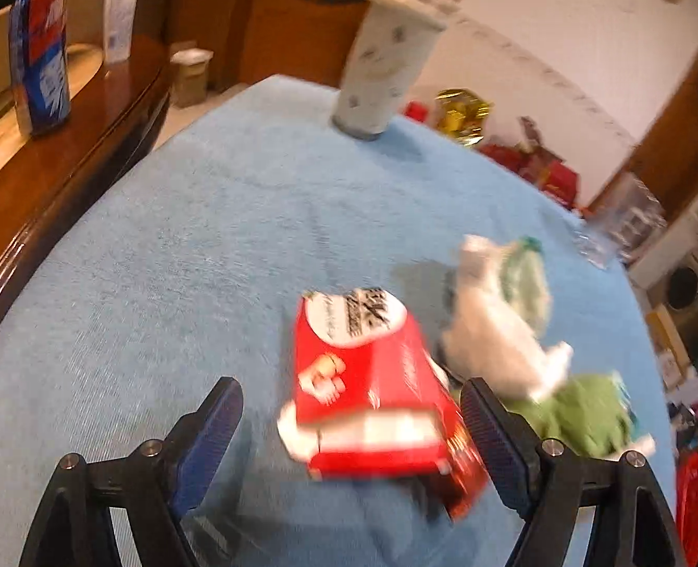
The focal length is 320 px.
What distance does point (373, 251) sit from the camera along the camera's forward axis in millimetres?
237

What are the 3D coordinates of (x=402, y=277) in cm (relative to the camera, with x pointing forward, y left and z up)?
(22.9, -3.9, 0.5)

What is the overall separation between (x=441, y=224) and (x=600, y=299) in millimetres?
269

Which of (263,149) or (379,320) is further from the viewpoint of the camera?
(263,149)

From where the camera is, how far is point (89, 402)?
0.365 ft

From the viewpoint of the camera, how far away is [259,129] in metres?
0.291

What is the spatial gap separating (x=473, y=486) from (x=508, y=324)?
9.0 centimetres

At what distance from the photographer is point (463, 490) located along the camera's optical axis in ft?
0.407

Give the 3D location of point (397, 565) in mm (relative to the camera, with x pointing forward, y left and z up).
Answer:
(112, -24, -141)

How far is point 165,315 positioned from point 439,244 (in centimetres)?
21.7

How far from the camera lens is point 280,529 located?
11.1 centimetres

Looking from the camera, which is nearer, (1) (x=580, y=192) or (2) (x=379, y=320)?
(2) (x=379, y=320)

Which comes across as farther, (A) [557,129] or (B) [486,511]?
(A) [557,129]

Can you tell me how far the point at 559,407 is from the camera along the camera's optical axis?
0.160m

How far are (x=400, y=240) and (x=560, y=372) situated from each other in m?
0.163

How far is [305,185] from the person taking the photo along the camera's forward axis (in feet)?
0.846

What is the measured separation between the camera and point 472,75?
1.523 metres

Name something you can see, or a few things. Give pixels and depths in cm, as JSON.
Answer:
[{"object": "red box", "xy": [371, 391], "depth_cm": 12.7}]
